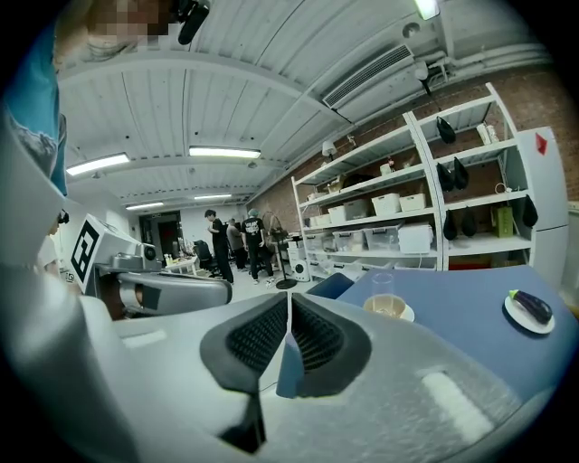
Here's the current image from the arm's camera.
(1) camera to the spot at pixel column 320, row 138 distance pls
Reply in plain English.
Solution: It's roughly 2.60 metres from the lens.
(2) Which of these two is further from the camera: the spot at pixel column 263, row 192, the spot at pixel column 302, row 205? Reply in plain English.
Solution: The spot at pixel column 263, row 192.
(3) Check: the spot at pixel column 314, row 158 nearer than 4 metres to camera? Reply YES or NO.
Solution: YES
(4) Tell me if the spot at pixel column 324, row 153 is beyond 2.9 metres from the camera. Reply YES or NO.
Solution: NO
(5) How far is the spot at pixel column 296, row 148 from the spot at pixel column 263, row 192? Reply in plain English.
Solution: It comes to 2.19 metres.
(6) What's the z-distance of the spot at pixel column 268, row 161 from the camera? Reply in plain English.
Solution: 3.22 metres.
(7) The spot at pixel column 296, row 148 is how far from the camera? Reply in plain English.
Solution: 2.92 metres, roughly.
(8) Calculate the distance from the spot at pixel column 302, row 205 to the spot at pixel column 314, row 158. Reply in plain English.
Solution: It's about 1.20 metres.
